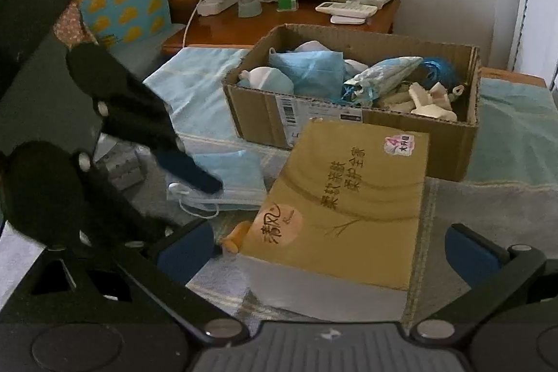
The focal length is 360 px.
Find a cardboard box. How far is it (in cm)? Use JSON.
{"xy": [328, 248], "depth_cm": 18.6}
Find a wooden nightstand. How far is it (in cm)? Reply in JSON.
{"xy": [223, 30], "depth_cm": 76.5}
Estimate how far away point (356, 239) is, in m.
0.190
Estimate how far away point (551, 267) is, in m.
0.079
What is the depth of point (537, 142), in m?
0.325
